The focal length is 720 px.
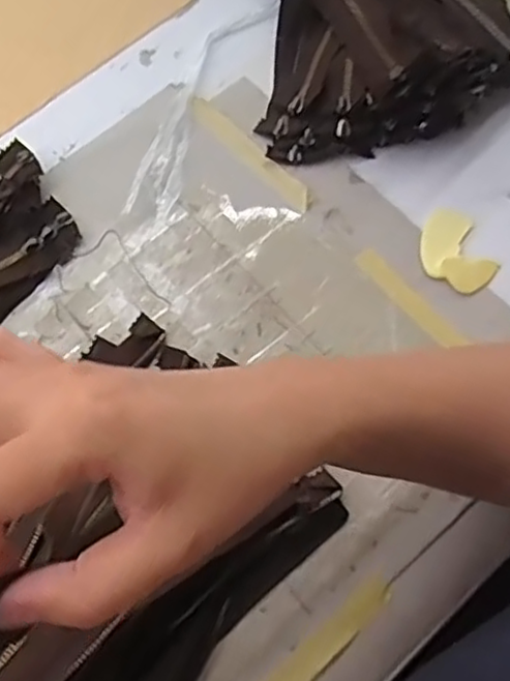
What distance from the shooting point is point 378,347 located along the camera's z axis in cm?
48.8

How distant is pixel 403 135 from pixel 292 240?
0.110 meters

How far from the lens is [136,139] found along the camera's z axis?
0.522 meters

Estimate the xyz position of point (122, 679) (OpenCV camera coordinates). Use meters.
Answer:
(-0.069, 0.172, 0.378)

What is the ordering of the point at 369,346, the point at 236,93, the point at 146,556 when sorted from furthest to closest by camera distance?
the point at 236,93, the point at 369,346, the point at 146,556

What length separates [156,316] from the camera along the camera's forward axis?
0.489m

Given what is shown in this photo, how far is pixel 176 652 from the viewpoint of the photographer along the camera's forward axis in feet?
1.297

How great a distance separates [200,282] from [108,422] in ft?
0.947

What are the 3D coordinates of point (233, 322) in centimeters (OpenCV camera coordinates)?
(-1.5, -1.3, 49.0)

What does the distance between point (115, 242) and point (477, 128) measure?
0.280m

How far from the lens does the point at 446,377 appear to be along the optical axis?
34.0 centimetres

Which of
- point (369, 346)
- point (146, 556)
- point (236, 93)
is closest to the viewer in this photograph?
point (146, 556)

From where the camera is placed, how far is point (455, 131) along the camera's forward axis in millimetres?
531

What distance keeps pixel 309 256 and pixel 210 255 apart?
0.070m

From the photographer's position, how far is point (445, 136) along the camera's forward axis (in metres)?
0.527

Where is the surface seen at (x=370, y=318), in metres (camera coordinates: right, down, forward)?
(0.077, -0.016, 0.492)

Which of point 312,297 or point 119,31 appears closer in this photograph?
point 312,297

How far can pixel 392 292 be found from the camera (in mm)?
496

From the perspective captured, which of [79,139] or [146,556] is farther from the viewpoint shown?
[79,139]

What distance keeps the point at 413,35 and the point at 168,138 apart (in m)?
0.184

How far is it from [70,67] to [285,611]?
426 millimetres

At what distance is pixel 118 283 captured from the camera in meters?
0.496
